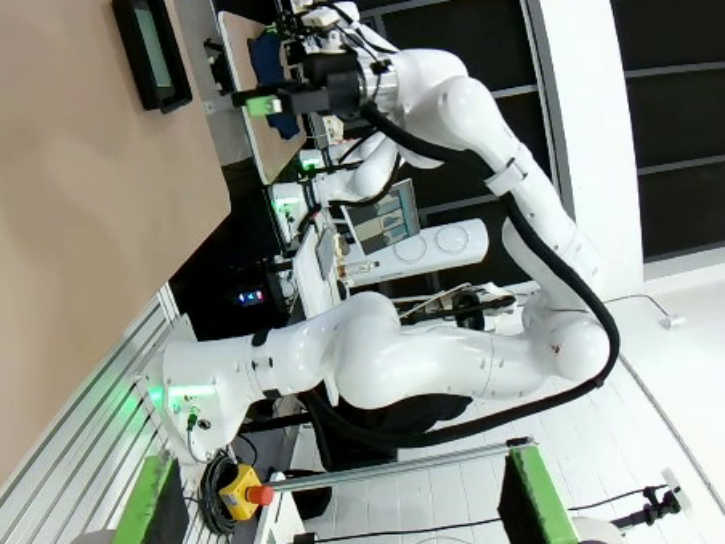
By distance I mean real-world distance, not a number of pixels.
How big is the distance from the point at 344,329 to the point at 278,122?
5.150 ft

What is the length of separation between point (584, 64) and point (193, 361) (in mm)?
4379

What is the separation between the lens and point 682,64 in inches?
175.75

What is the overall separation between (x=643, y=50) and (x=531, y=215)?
460.6cm

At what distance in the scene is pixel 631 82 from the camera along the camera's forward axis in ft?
14.810

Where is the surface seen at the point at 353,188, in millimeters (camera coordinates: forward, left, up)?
(1981, 30, 286)

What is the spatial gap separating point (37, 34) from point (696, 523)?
125.81 inches

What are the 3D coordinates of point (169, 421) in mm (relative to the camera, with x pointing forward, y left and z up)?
(853, 302, -231)

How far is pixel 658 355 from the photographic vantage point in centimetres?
390.4

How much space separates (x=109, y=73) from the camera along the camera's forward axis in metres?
0.625

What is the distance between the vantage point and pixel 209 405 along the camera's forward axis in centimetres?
89.8

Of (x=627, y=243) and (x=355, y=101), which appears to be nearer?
(x=355, y=101)

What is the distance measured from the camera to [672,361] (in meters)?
3.779

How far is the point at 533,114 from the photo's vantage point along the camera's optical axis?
4685 millimetres

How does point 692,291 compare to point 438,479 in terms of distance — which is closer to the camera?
point 438,479

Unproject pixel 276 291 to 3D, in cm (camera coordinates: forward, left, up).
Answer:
(224.2, 33.3, -7.4)

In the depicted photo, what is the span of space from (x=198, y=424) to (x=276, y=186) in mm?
1233

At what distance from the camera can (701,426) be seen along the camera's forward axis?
3.077 meters

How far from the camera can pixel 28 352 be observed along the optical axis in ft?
1.294

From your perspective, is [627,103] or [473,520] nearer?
[473,520]

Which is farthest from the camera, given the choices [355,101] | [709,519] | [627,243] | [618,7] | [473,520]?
[627,243]

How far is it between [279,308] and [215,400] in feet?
4.558

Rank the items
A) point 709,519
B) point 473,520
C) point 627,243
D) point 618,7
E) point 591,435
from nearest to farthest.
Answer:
point 709,519 → point 473,520 → point 591,435 → point 618,7 → point 627,243
